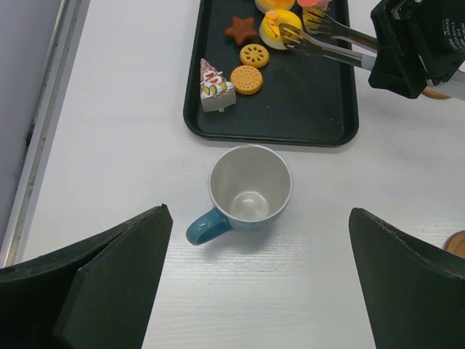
If you push the brown star sideways from its left side, as seen from the camera, does it move toward the gripper or away from the gripper?
1: toward the gripper 2: away from the gripper

1

To separate the brown star from the gripper, is it good advice to move the brown star toward the camera image's right?
1: no 2: yes

1

If the photo is revealed on screen with an upward wipe, which of the brown star or the blue cup shows up first?
1: the blue cup 2: the brown star

1

